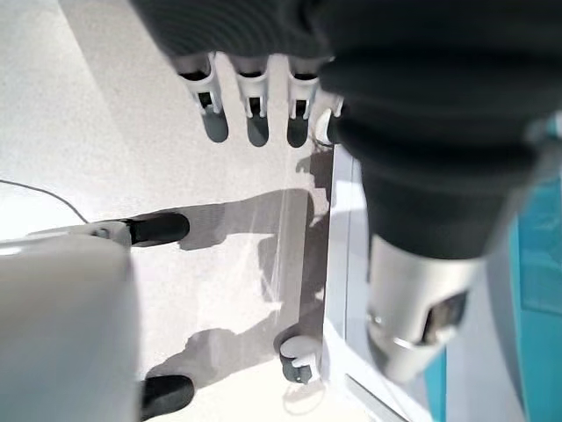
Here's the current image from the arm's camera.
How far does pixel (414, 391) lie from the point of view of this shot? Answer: 317 mm
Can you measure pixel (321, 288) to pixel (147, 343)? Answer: 384 mm
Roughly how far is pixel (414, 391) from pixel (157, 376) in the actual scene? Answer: 464 mm
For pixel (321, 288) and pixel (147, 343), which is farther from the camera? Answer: pixel (321, 288)
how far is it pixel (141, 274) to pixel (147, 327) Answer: 105 mm
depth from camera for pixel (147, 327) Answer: 543 mm
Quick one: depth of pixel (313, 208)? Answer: 655 mm
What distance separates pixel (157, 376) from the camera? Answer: 540 mm
